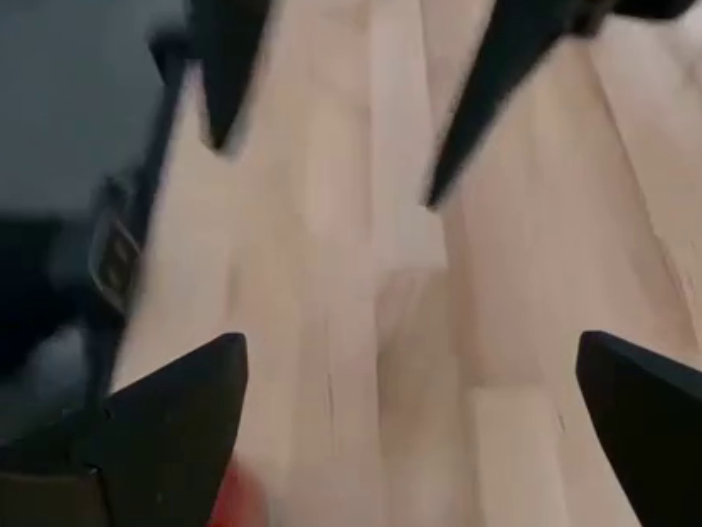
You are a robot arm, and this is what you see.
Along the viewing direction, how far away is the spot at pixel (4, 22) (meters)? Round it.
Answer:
0.52
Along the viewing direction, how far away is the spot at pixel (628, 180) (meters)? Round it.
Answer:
0.37
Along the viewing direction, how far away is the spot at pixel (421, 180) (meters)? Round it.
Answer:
0.38
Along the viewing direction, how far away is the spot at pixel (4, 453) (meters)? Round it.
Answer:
0.06
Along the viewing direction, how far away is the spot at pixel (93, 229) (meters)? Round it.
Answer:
0.31
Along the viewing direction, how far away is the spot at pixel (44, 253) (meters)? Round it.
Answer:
0.36
